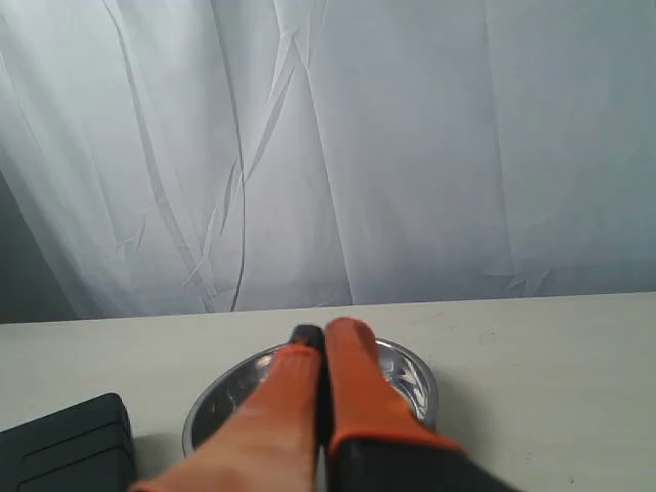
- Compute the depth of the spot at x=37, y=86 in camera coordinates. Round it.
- about 33 inches
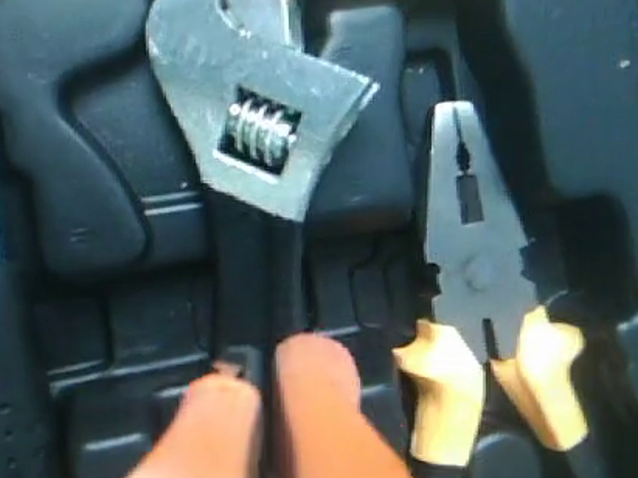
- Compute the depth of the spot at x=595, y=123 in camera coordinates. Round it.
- about 7 inches
